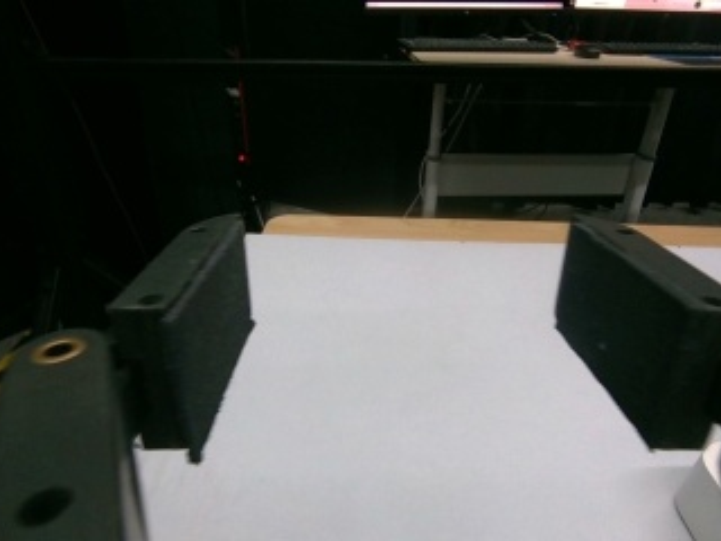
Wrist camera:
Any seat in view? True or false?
False
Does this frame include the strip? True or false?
True
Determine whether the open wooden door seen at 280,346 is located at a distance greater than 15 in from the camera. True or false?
No open wooden door visible
